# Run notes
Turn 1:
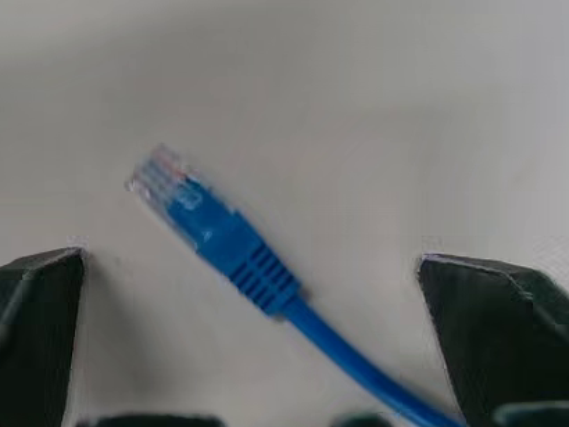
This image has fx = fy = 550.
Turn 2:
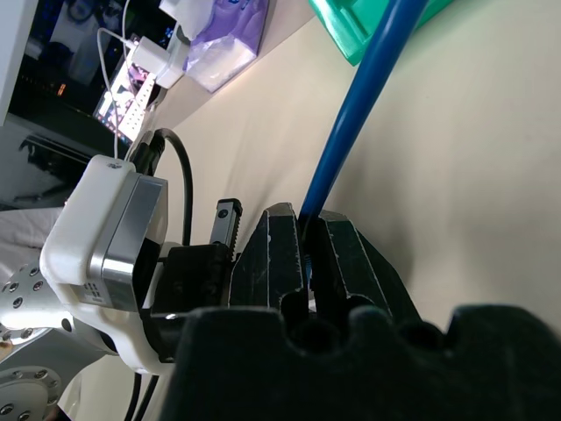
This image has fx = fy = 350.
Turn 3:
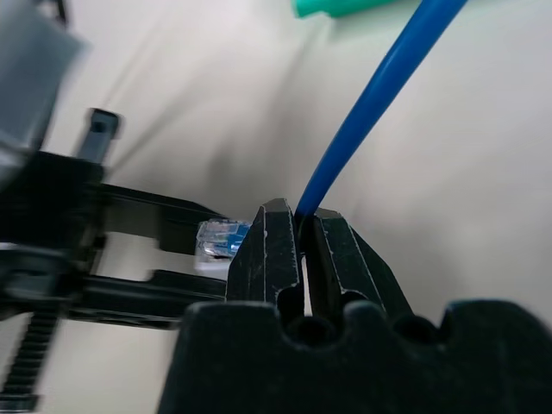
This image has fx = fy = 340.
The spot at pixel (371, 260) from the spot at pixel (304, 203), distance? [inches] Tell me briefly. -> ~1.3 inches
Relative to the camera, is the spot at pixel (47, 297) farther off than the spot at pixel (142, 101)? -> no
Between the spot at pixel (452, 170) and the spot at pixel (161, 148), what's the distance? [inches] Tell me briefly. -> Best guess: 6.5 inches.
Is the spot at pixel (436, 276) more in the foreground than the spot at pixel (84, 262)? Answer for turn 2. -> no
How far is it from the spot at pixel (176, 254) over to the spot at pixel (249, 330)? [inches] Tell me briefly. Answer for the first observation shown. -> roughly 0.8 inches
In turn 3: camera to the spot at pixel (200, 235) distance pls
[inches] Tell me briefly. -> 4.9 inches.
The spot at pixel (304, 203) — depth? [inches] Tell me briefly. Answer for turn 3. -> It's roughly 4.1 inches from the lens.
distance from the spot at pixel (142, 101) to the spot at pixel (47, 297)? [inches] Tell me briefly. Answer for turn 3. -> roughly 7.3 inches
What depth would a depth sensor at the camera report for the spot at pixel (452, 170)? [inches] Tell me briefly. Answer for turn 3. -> Maybe 5.5 inches.
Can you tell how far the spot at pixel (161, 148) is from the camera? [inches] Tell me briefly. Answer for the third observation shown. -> It's 8.6 inches away.
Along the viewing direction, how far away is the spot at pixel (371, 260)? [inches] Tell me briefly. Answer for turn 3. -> Estimated at 3.0 inches.
